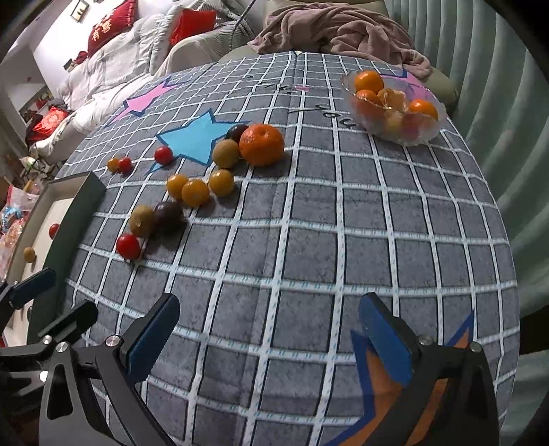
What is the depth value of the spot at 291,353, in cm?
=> I'd estimate 10.6 centimetres.
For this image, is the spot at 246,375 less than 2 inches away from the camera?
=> no
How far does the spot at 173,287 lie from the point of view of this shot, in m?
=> Estimated at 0.135 metres.
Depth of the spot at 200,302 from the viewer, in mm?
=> I'd estimate 127 millimetres.
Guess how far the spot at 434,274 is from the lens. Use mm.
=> Maybe 119 millimetres.
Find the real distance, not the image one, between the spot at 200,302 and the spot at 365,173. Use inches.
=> About 6.6 inches, straight-line.
